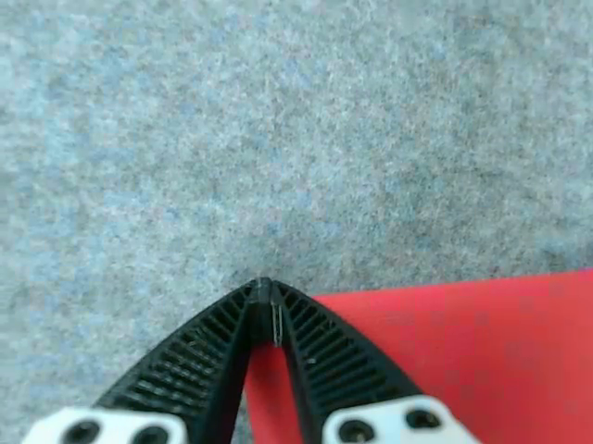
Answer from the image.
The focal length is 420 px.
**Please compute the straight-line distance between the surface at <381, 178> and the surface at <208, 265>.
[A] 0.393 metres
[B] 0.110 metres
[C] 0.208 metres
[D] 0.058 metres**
D

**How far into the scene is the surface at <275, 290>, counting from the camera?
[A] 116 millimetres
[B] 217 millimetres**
A

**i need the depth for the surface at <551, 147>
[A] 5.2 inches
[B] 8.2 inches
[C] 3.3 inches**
A

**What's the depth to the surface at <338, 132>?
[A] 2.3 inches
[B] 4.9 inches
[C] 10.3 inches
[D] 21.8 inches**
B

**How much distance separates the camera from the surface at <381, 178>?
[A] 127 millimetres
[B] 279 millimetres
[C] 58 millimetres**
A

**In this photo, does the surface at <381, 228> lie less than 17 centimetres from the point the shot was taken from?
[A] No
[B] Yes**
B

